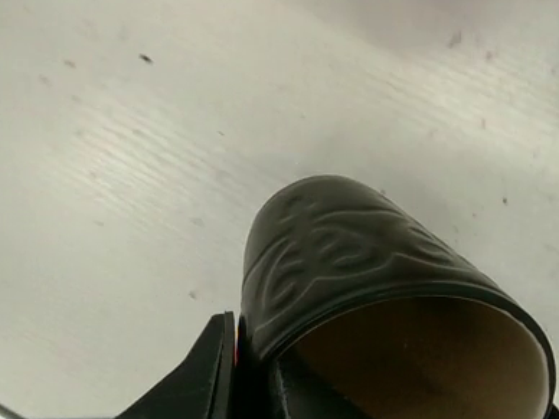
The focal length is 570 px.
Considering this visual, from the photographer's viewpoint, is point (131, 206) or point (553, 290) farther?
point (131, 206)

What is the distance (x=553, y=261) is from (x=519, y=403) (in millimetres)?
132

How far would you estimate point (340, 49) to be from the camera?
0.243 m

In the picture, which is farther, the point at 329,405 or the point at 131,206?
the point at 131,206

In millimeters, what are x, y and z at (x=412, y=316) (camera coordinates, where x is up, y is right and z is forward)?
(-30, 38, 161)

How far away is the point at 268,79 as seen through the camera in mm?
250

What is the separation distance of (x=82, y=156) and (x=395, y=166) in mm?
146

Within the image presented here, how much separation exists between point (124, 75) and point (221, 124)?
0.166 ft

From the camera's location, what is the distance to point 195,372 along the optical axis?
3.82 inches

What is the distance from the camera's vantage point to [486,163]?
241 millimetres

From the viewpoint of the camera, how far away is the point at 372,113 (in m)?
0.245

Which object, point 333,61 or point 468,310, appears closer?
point 468,310

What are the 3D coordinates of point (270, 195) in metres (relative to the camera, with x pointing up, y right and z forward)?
(0.006, -0.005, 0.258)

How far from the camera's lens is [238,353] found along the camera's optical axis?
119 mm

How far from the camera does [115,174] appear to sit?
10.57 inches

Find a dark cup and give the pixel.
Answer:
(394, 305)

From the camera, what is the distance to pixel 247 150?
10.09 inches
